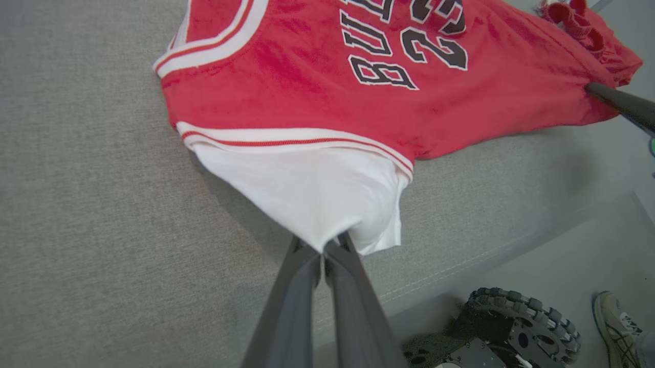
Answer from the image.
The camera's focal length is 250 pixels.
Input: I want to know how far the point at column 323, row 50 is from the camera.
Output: roughly 0.187 meters
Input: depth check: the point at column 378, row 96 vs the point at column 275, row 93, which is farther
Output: the point at column 378, row 96
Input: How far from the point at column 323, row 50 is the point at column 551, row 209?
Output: roughly 0.293 meters
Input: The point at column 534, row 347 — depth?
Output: roughly 0.404 meters
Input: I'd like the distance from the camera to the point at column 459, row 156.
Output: roughly 0.233 meters
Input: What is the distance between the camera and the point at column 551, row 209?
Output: roughly 0.271 meters
